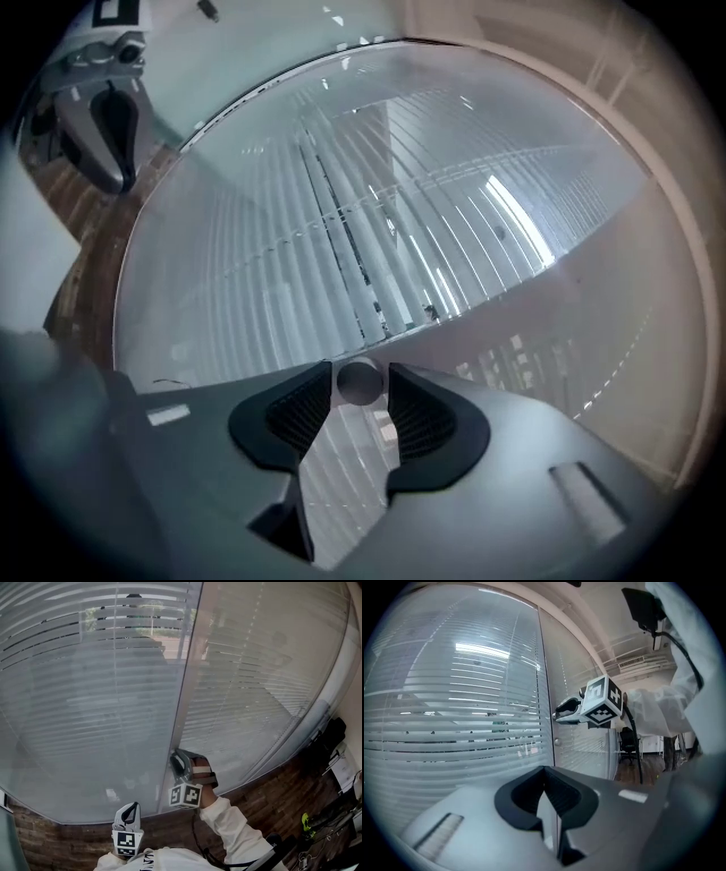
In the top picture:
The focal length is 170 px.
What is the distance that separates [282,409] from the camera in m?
0.055
